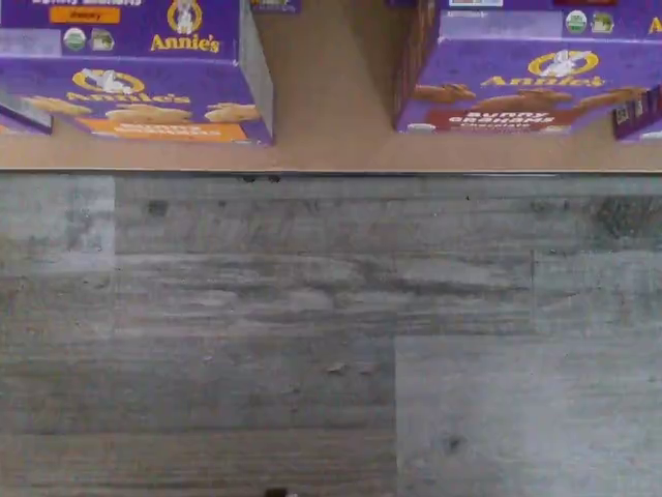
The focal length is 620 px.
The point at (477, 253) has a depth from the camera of fifty-six centimetres.
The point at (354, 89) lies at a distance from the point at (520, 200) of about nineteen centimetres.
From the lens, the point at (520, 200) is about fifty-six centimetres away.
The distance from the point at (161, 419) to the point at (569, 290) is thirty-eight centimetres.
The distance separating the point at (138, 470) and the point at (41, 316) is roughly sixteen centimetres.
